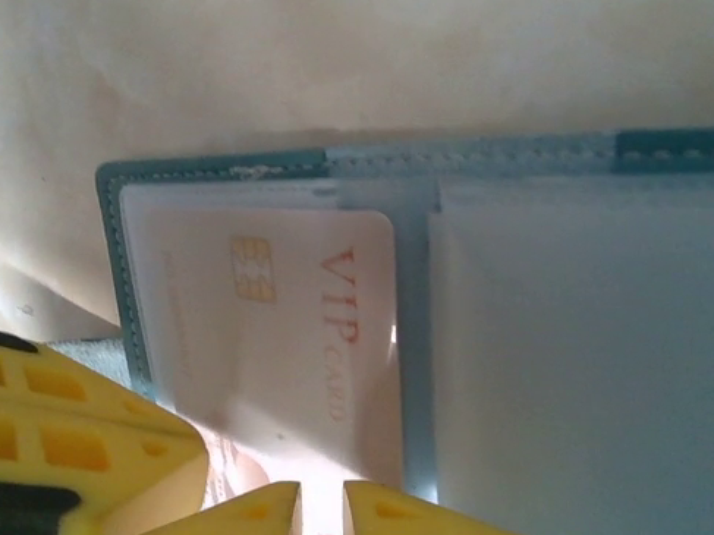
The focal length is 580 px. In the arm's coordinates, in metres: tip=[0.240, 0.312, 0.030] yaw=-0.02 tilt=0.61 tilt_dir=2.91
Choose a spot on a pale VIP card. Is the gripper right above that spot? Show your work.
Pale VIP card: pixel (279, 349)
Going straight down, the gripper lands at: (357, 473)
Offset right in the picture ≈ -0.017 m
Offset up in the picture ≈ 0.021 m
Picture right, in the arm's axes = (cos(yaw), sin(yaw)) = (cos(-0.02), sin(-0.02)) = (1.000, -0.020)
Picture up, in the arm's axes = (-sin(yaw), cos(yaw)) = (0.020, 1.000)
Move = offset right * picture right + offset up * picture up = -0.017 * (1.000, -0.020) + 0.021 * (0.020, 1.000) = (-0.017, 0.021) m
Target = tip + move = (0.240, 0.312) + (-0.017, 0.021) = (0.223, 0.333) m
Distance to move = sqrt((-0.017)^2 + 0.021^2) = 0.027 m
Lined up (within 0.02 m)? 0.027 >= 0.02, so no
